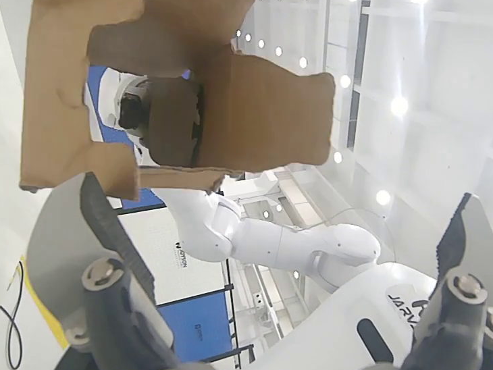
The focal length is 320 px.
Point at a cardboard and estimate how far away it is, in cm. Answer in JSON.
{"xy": [265, 116], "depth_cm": 14.5}
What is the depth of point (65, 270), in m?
0.08
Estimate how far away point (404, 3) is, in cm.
479.1
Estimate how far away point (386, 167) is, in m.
5.62
